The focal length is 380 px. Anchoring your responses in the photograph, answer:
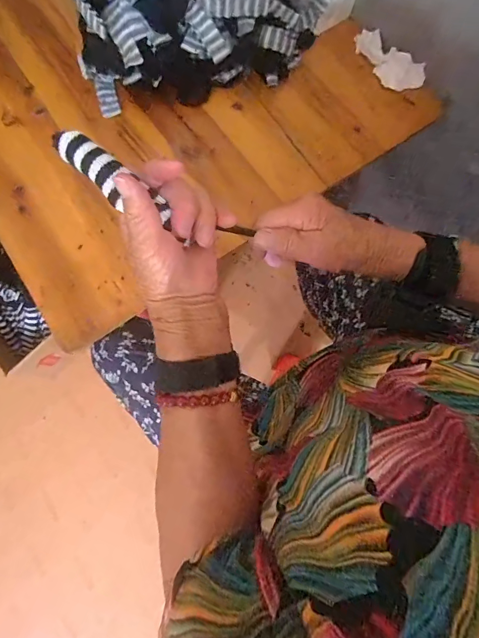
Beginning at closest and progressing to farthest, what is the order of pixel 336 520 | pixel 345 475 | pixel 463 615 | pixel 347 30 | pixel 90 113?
pixel 463 615 → pixel 336 520 → pixel 345 475 → pixel 90 113 → pixel 347 30

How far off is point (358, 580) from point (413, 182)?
0.732 meters

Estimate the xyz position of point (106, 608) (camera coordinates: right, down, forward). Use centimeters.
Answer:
(-29.9, 62.5, 88.3)

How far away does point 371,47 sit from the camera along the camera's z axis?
0.643 metres

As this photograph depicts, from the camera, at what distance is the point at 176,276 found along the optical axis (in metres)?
0.285

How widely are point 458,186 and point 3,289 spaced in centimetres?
91.6

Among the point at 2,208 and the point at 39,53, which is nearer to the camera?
the point at 2,208

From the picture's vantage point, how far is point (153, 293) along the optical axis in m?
0.282

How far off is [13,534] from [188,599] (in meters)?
0.936

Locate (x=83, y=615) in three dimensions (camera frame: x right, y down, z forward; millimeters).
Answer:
(-349, 644, 884)

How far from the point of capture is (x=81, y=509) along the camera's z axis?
92.3 cm

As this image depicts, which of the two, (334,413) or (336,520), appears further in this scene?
(334,413)

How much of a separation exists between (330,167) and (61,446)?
87.9 cm

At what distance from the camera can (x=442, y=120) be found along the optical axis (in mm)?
654

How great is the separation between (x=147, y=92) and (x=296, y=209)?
462 millimetres

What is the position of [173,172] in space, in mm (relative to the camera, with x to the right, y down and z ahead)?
(-49, -109, 267)

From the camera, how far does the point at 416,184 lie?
740 mm

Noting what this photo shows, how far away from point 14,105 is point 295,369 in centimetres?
63.8

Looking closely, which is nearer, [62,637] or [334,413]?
[334,413]

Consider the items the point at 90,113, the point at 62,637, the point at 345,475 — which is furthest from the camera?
the point at 62,637

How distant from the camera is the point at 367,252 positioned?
0.330 m

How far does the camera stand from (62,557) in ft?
2.970

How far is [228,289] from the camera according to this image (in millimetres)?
1060
